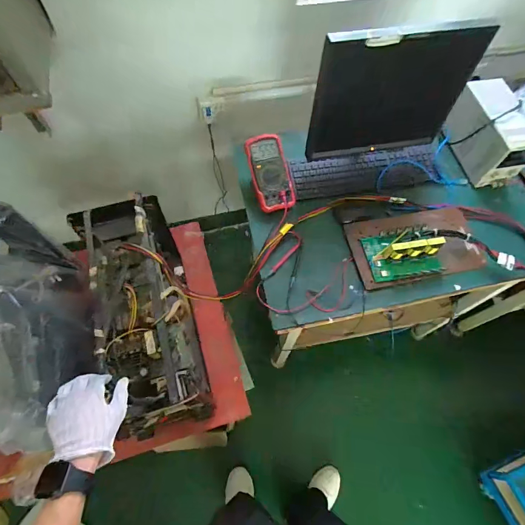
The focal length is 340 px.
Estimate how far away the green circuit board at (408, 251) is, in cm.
83.5
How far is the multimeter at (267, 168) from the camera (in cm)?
89.6
